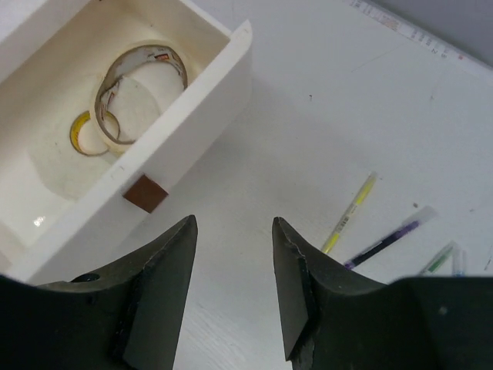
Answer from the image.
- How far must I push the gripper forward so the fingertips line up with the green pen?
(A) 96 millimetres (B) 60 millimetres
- A
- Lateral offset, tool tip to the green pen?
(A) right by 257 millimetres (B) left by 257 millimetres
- A
